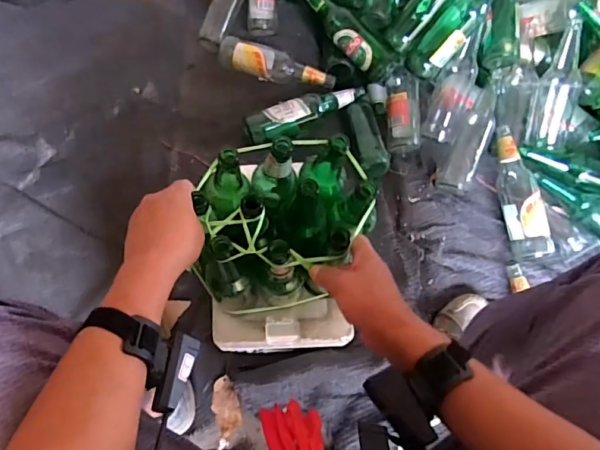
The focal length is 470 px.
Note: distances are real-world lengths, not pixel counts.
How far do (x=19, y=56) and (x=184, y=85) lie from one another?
40.0cm

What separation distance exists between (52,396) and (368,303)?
29.5cm

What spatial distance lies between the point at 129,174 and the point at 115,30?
1.252ft

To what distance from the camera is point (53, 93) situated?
1.006 m

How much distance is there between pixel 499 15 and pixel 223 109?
58.6 centimetres

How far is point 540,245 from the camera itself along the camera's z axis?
3.119 ft

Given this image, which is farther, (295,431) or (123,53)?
(123,53)

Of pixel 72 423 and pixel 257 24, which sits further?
pixel 257 24

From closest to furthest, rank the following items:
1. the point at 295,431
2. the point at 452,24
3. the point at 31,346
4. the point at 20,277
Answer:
the point at 31,346 → the point at 295,431 → the point at 20,277 → the point at 452,24

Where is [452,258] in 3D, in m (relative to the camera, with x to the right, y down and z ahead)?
(0.295, 0.064, 0.977)

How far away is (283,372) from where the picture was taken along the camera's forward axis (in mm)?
822

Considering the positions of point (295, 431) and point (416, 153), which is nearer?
point (295, 431)

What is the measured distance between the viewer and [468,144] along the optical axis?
0.998 metres

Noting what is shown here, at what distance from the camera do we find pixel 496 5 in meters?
0.965

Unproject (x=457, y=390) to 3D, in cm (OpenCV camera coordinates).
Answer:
(13.5, 14.4, 43.7)

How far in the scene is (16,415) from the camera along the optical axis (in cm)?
35.7

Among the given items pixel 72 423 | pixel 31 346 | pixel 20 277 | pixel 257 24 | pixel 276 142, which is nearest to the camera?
pixel 72 423

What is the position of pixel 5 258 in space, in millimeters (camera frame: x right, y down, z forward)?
(-581, 66, 876)

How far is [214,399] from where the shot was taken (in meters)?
0.807

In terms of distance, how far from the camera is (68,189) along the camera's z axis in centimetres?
93.7

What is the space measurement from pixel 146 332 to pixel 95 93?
31.29 inches

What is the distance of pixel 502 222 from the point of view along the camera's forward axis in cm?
99.2

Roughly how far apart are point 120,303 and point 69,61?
857 mm
